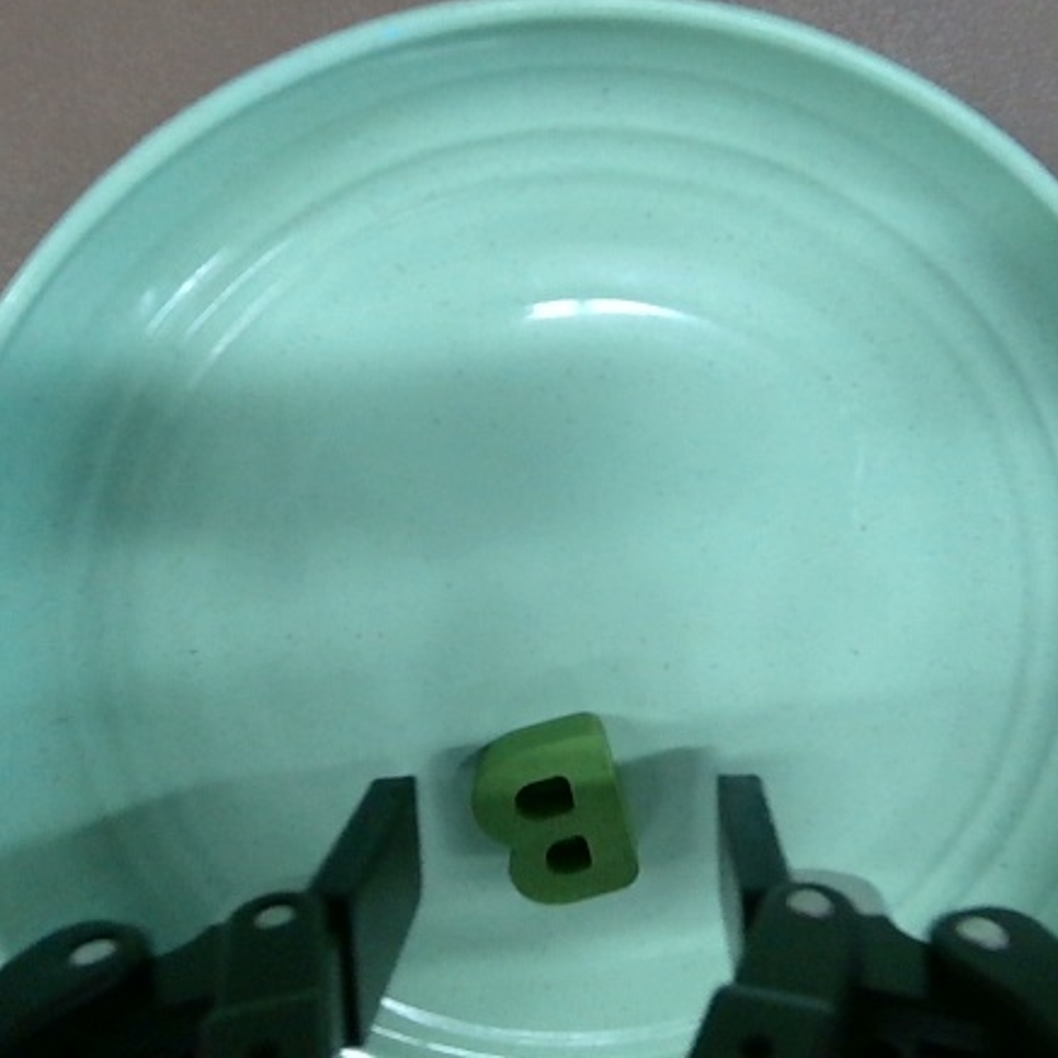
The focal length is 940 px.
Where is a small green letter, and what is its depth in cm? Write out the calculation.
Pixel: (549, 797)
Opposite edges: (526, 728), (575, 898)
Size in pixels = √((575 − 526)² + (898 − 728)²) = 177 px
Actual size ≈ 2.9 cm
Distance = focal length × actual size ÷ size in pixels = 940 × 2.9 ÷ 177 = 15.4 cm
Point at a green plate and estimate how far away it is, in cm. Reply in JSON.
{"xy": [617, 355], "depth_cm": 15.2}
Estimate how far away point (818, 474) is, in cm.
15.8
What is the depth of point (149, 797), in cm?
15.6
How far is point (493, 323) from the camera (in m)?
0.149
